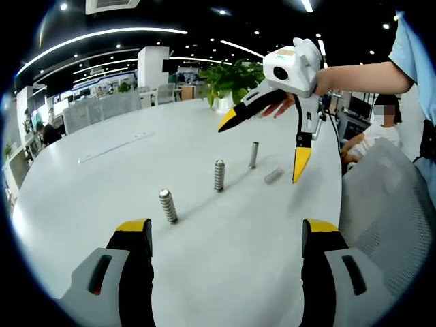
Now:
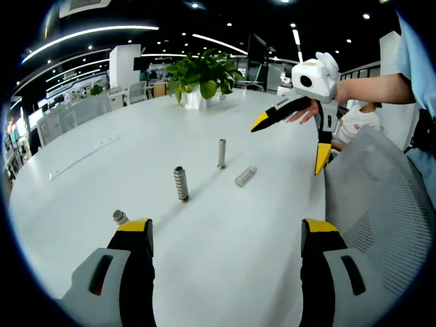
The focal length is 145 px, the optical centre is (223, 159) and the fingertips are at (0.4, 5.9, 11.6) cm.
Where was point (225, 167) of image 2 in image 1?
[255, 167]
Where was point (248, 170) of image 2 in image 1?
[276, 171]
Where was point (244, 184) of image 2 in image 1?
[272, 184]
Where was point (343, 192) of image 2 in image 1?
[356, 200]
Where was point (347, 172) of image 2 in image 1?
[361, 182]
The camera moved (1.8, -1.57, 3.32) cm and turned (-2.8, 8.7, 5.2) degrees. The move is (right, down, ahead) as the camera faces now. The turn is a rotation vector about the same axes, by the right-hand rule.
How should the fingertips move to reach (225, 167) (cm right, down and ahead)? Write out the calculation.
In image 1: (255, 167)
Lens distortion: small
With the camera's turn undone = (255, 167) rotated by (2.8, -8.7, -5.2) degrees = (233, 158)
Disparity in y = 158 - 167 = -9 px, too small to triangulate
Estimated depth ≈ 28.7 cm
Right of the camera ≈ 0.3 cm
Down from the camera ≈ 1.7 cm
From the fingertips = (right, down, depth) - fingertips = (0.3, 1.7, 28.7) - (0.4, 5.9, 11.6) = (-0.1, -4.2, 17.1) cm
Between the fingers? no
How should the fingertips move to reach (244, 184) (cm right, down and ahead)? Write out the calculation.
In image 1: (272, 184)
Lens distortion: small
With the camera's turn undone = (272, 184) rotated by (2.8, -8.7, -5.2) degrees = (250, 173)
Disparity in y = 173 - 184 = -11 px
Pixels from centre = 173 - 159 = 14 px
Depth = (focal length · move down - pixels from centre · move ahead) / disparity = (145 · (-1.57) - 14 · 3.32) / (-11) = (-227.65 - 46.48) / (-11) = -274.13 / (-11) = 24.9 cm
Right of the camera ≈ 3.7 cm
Down from the camera ≈ 4.5 cm
From the fingertips = (right, down, depth) - fingertips = (3.7, 4.5, 24.9) - (0.4, 5.9, 11.6) = (3.3, -1.4, 13.3) cm
Between the fingers? no
